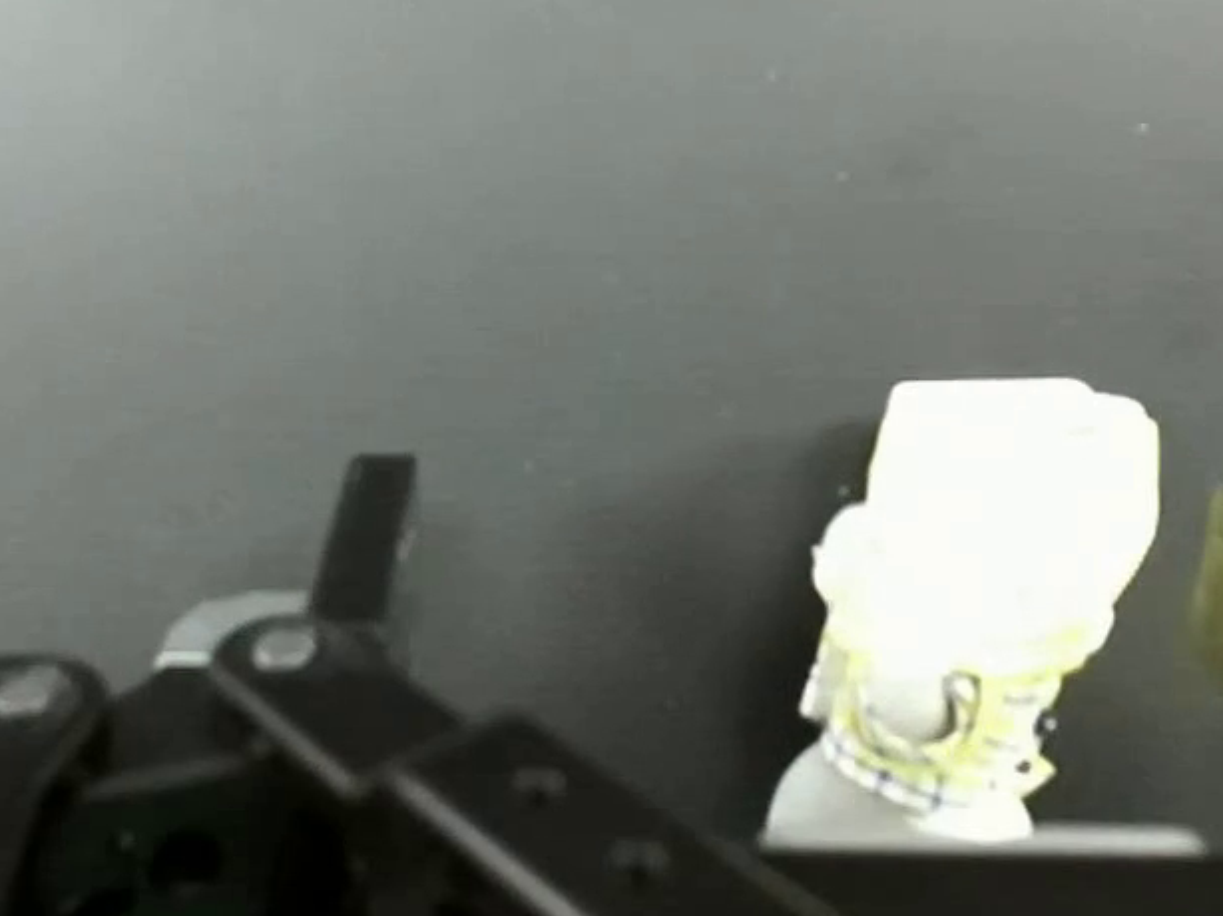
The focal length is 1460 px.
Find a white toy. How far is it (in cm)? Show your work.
Position in the image: (975, 568)
Edges: (813, 564), (1071, 672)
Apparent size = √((1071 − 813)² + (672 − 564)²) = 280 px
Real size ≈ 3.5 cm
Depth = focal length × real size ÷ apparent size = 1460 × 3.5 ÷ 280 = 18.2 cm
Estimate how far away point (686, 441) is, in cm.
20.4
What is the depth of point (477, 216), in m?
0.201
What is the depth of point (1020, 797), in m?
0.211
